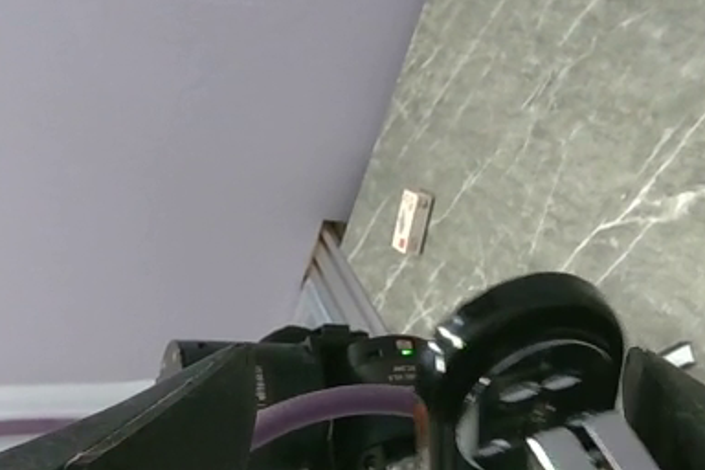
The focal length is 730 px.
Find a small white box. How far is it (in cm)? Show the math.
Position in the image: (410, 228)
Edge pixels: (406, 254), (418, 191)
Size in the image = √((418 - 406)² + (254 - 191)²) = 64 px
True size ≈ 5.7 cm
Depth = focal length · true size / size in the image = 730 · 5.7 / 64 = 65.0 cm
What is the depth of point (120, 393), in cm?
35.5
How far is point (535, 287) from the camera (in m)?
0.11
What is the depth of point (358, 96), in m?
0.76
